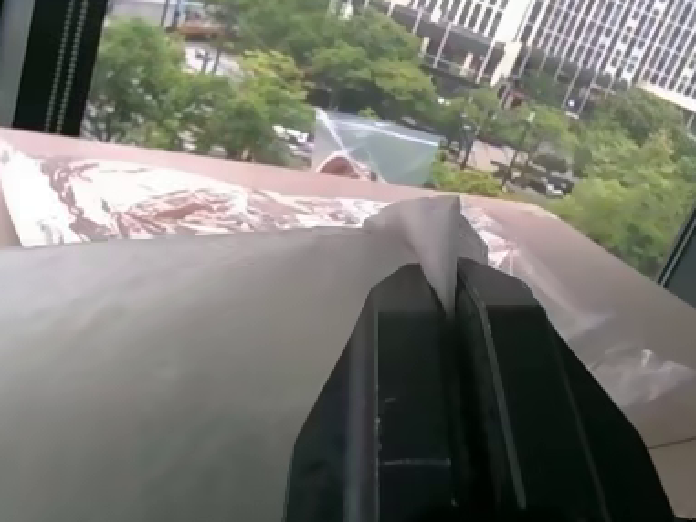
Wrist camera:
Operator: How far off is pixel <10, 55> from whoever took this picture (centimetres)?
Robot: I'd estimate 97.2 centimetres.
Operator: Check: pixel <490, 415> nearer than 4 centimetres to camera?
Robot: no
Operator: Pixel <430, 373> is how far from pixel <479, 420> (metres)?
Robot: Around 0.006 metres, point to point.
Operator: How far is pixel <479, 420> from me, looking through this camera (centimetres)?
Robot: Depth: 6.7 centimetres.
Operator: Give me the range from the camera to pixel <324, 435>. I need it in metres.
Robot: Close to 0.068 metres.
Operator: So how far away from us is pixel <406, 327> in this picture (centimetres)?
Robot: Depth: 7.5 centimetres.
